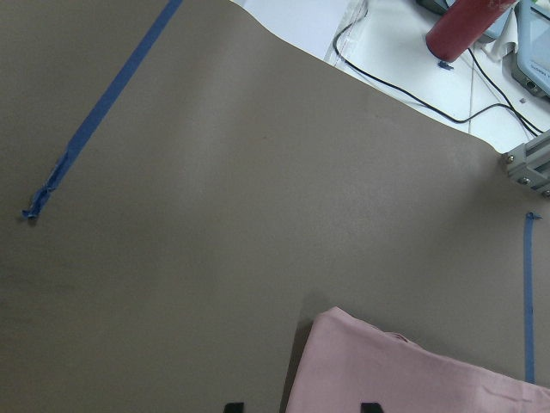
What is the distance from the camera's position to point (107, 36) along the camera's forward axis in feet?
1.06

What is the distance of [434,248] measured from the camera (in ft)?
1.15

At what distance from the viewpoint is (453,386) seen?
304 millimetres

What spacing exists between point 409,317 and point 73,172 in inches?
10.65

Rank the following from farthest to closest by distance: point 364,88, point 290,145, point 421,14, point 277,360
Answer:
point 421,14 > point 364,88 > point 290,145 > point 277,360

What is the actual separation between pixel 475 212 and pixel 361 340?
186mm

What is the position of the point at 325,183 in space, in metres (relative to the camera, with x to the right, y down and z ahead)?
(0.042, -0.021, 0.339)

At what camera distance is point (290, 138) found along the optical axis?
13.60 inches

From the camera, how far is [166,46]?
0.34m

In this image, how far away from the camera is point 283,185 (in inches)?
12.77

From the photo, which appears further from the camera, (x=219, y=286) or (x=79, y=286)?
(x=219, y=286)

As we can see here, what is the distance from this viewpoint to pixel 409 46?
629 millimetres

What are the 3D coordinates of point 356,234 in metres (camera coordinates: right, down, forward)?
(0.067, 0.021, 0.329)

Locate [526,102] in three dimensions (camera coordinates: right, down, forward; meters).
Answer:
(0.428, -0.181, 0.680)

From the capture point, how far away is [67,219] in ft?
0.85

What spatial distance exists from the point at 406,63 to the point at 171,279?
0.51 meters

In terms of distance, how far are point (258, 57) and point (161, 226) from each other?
0.19 m

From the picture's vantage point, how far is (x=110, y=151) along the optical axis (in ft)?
0.94

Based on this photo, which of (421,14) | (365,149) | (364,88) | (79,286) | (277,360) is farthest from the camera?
(421,14)

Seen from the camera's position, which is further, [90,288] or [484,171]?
[484,171]

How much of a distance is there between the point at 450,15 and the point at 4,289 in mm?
660

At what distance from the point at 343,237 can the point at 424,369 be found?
0.12 m
